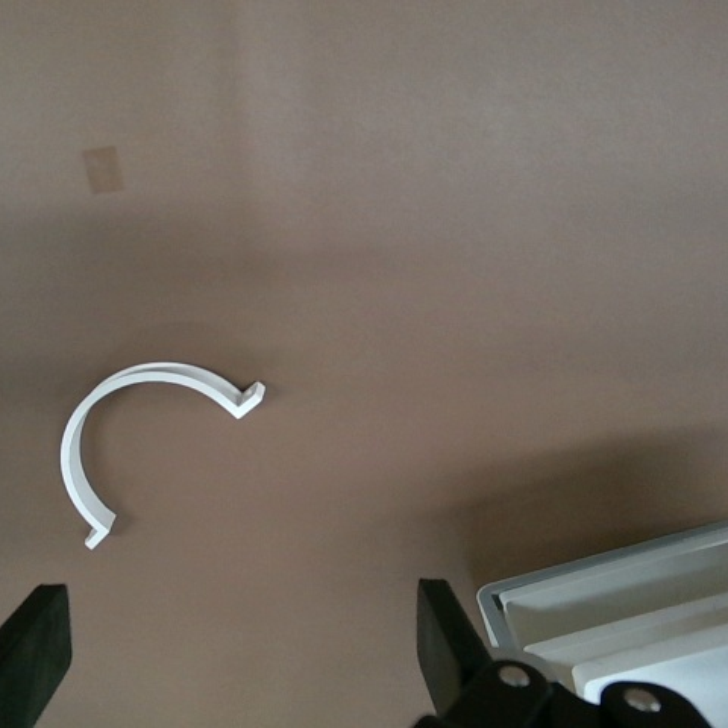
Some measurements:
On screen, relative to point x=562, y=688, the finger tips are higher.
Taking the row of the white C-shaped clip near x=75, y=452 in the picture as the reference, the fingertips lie below it.
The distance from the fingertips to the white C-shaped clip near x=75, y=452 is 34 centimetres.
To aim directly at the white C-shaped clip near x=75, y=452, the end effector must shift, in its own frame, down.
